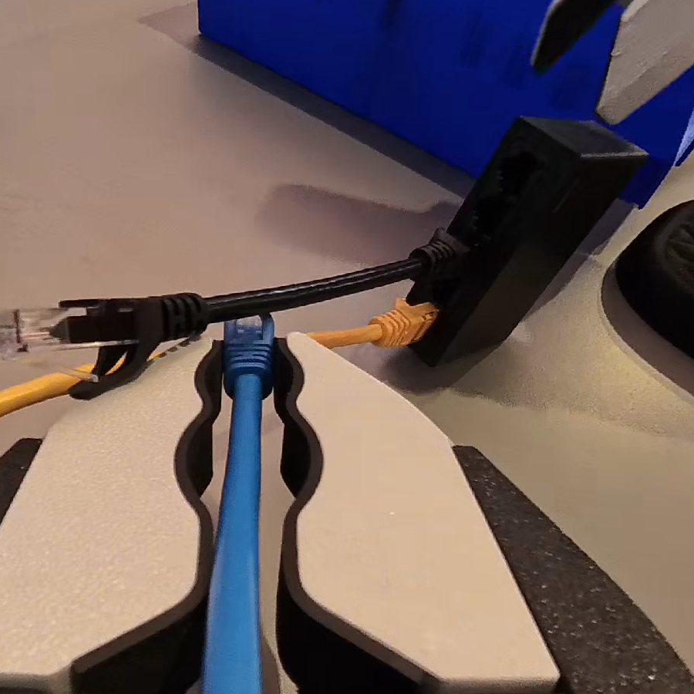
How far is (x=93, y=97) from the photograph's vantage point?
323mm

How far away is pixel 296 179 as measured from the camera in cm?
31.5

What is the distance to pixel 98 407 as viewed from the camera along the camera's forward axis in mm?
97

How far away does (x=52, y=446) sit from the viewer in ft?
0.285

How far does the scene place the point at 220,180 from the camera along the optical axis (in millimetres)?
300

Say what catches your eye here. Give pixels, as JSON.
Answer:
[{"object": "blue cord", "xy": [235, 561]}]

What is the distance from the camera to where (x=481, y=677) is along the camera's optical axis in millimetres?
65

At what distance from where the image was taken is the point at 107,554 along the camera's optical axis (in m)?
0.071

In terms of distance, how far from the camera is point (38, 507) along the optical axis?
76 millimetres

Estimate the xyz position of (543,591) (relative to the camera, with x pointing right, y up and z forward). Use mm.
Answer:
(22, -29, 76)

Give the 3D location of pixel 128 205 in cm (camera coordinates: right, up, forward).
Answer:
(-10.1, 6.3, 27.1)
